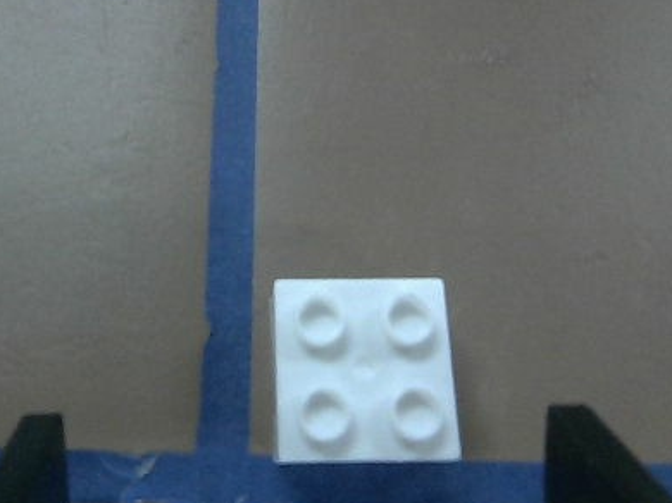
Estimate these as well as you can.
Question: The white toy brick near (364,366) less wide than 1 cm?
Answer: Nope

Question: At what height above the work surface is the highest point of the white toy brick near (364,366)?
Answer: Roughly 2.3 cm

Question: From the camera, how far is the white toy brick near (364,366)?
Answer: Roughly 14.4 cm

